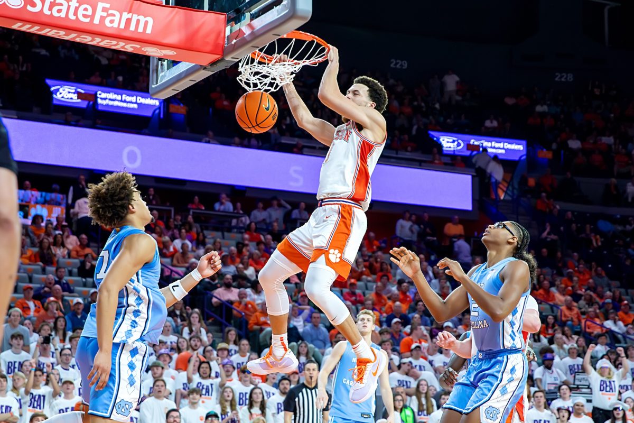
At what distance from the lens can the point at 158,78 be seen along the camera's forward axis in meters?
6.96

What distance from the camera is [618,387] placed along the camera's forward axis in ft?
40.8

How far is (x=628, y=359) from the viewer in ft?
43.0

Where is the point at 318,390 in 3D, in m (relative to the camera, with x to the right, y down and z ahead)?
(0.01, 1.95, 8.53)

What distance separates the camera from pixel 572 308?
53.0 ft

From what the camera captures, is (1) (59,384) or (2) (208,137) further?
(2) (208,137)

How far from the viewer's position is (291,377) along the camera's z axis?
10719 millimetres

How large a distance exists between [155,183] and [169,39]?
13.0m

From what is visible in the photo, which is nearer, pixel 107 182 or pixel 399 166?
pixel 107 182

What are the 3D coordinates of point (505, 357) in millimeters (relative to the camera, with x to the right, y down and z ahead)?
(1196, 924, 4969)

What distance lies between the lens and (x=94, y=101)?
61.0ft

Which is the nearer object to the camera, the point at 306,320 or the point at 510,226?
the point at 510,226

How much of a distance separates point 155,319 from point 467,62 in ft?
80.3

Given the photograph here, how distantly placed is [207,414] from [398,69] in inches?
766

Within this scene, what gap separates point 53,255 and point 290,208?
7.19 meters

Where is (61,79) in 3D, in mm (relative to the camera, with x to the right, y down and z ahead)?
(-6224, -3225, 19062)

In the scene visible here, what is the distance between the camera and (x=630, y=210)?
22516 mm

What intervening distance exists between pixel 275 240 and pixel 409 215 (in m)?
4.38

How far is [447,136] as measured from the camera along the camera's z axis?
23.6m

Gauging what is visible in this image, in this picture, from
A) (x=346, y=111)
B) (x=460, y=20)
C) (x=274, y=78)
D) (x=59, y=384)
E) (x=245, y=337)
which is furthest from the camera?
(x=460, y=20)

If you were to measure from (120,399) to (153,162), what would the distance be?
1429cm

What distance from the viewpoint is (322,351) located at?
12391 millimetres

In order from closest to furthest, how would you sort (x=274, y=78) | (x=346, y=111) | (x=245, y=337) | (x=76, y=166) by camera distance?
(x=346, y=111) < (x=274, y=78) < (x=245, y=337) < (x=76, y=166)
